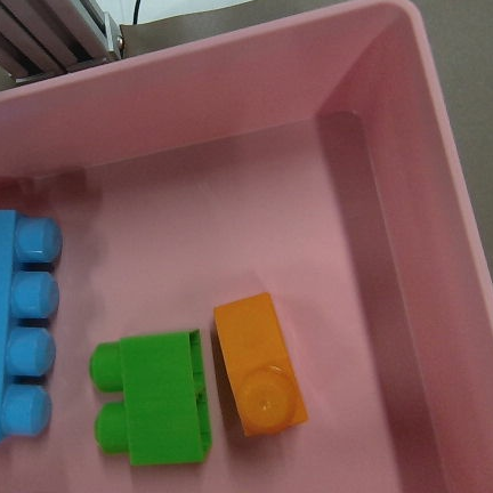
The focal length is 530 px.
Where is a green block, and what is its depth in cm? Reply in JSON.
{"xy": [159, 423], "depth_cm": 26.8}
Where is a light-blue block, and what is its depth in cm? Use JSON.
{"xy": [19, 244], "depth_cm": 30.5}
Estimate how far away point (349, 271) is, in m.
0.292
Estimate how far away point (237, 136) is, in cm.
31.7
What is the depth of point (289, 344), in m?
0.292
